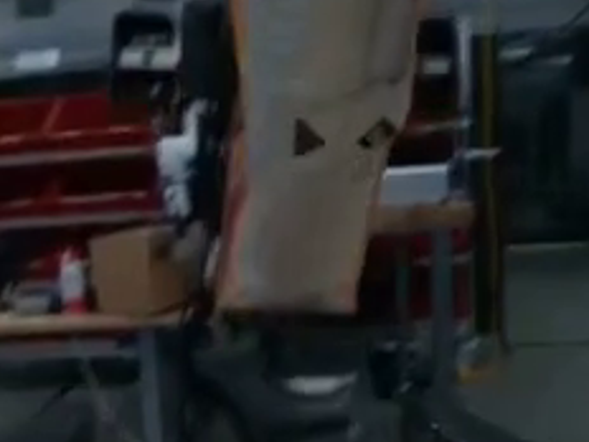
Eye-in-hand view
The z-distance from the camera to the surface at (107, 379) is 12.5 ft.
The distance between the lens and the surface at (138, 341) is 10.3 ft.
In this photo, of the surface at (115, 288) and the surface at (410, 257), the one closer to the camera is the surface at (115, 288).
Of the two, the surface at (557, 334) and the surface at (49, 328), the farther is the surface at (557, 334).
